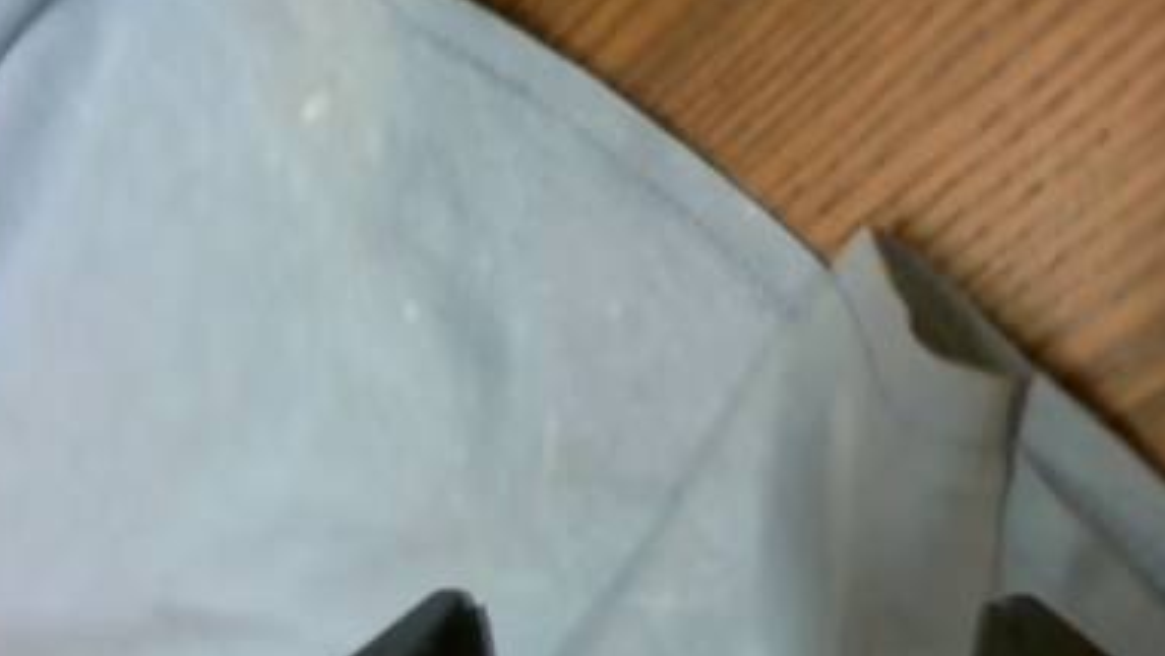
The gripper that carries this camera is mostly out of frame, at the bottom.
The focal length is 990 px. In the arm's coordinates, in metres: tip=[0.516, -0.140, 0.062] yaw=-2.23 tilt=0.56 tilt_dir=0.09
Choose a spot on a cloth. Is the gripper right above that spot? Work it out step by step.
Cloth: at (306, 331)
Going straight down, the gripper lands at: (863, 523)
Gap right in the picture ≈ -0.126 m
Gap up in the picture ≈ 0.022 m
Picture right, in the arm's axes = (cos(yaw), sin(yaw)) = (cos(-2.23), sin(-2.23)) = (-0.612, -0.790)
Picture up, in the arm's axes = (-sin(yaw), cos(yaw)) = (0.790, -0.612)
Move = gap right × picture right + gap up × picture up = -0.126 × (-0.612, -0.790) + 0.022 × (0.790, -0.612) = (0.094, 0.086) m
Target = tip + move = (0.516, -0.140) + (0.094, 0.086) = (0.610, -0.054) m
Length of the move = √(0.094² + 0.086²) = 0.127 m
Lined up (within 0.02 m)? 0.127 ≥ 0.02, so no
